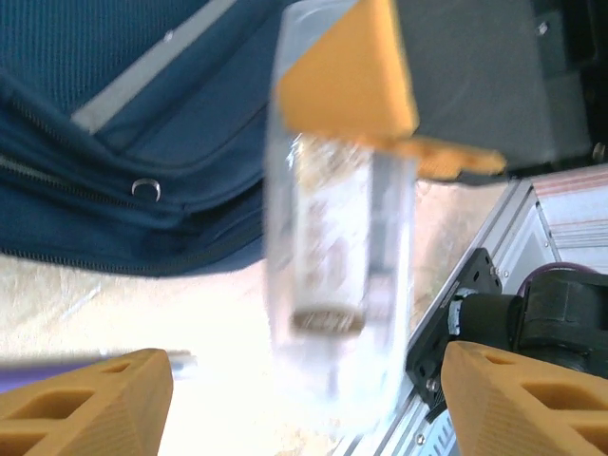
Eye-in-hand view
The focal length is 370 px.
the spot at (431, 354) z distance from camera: 367 millimeters
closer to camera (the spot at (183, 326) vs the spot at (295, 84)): the spot at (295, 84)
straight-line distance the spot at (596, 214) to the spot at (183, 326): 630 millimeters
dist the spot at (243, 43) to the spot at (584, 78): 152 millimeters
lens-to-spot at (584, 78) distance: 90 millimeters
